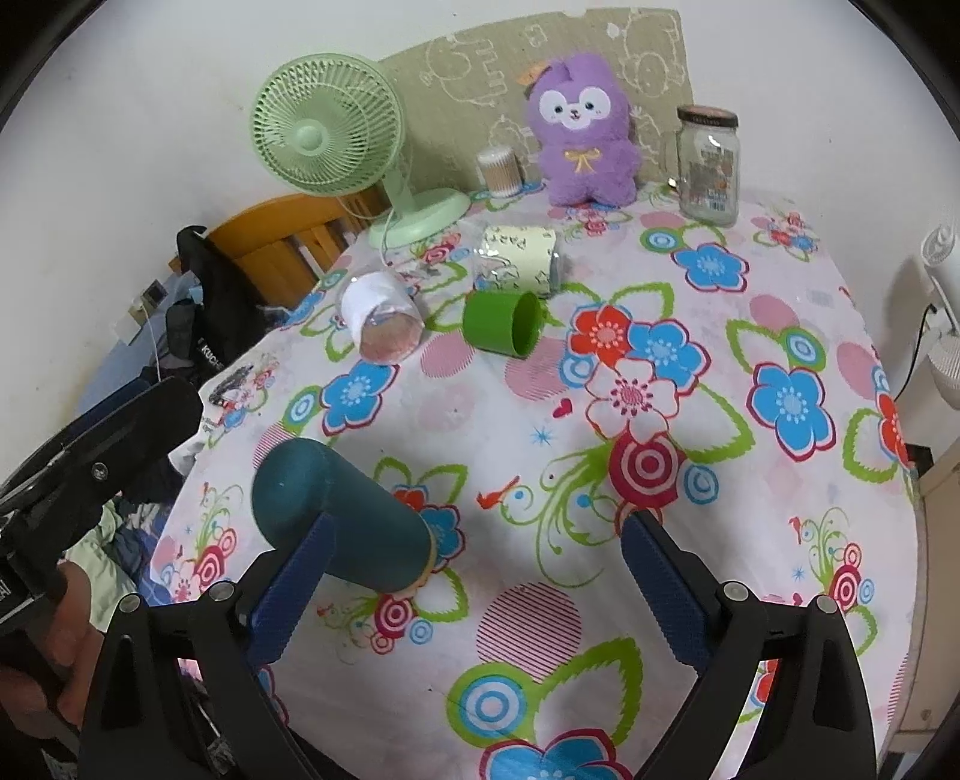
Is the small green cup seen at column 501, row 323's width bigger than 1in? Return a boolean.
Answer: true
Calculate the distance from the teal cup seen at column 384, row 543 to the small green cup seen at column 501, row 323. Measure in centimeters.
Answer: 17.3cm
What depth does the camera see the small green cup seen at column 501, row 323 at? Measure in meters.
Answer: 0.267m
